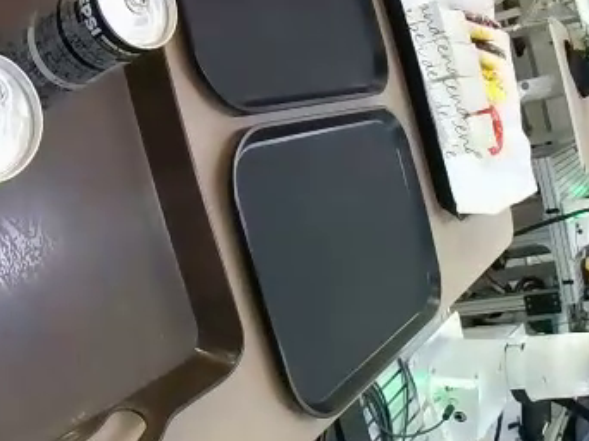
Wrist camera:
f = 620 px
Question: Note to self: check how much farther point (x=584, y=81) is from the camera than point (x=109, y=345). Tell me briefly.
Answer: Estimated 180.7 cm.

